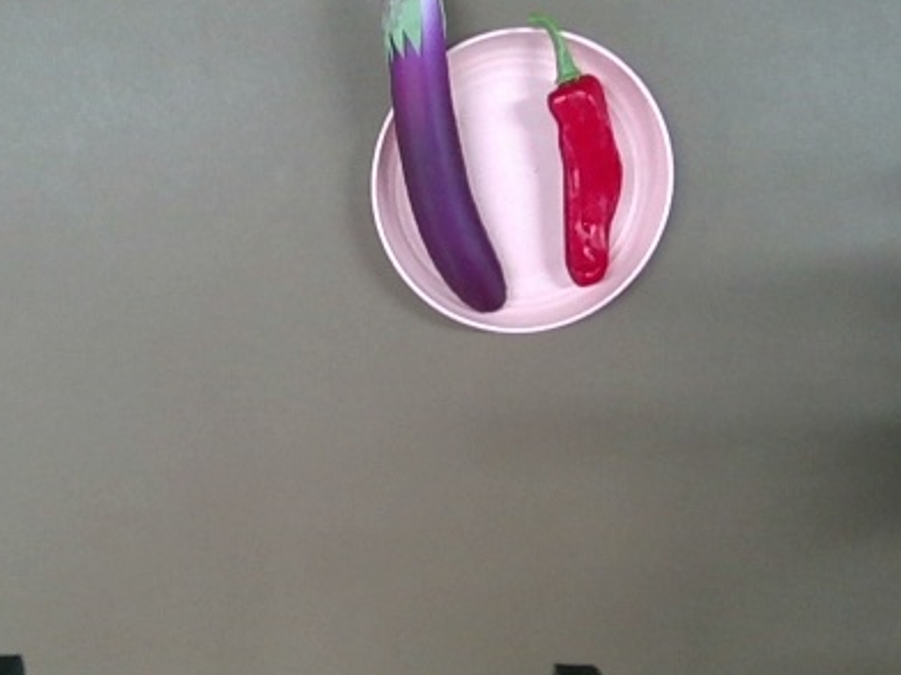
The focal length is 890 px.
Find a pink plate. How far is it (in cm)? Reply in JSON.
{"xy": [504, 72], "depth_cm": 58.9}
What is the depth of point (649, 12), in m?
0.584
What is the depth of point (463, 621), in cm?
68.8
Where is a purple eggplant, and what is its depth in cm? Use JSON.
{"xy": [447, 219], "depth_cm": 57.3}
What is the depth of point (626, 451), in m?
0.651
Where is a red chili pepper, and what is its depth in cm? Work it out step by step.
Pixel: (580, 106)
Edges: (571, 53), (602, 276)
Apparent size = sqrt((602 - 571)^2 + (276 - 53)^2) = 225 px
True size ≈ 14.5 cm
Distance from the camera = focal length * true size / apparent size = 890 * 14.5 / 225 = 57.4 cm
